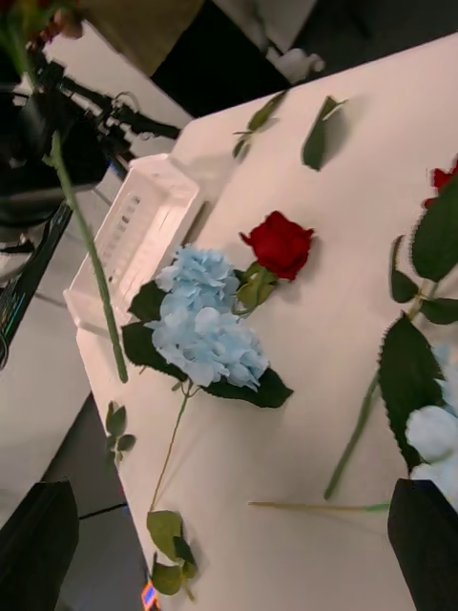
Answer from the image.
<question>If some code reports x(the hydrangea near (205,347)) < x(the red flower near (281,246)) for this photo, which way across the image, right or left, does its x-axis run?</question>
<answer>Right.</answer>
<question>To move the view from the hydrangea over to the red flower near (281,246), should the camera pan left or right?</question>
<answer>Right.</answer>
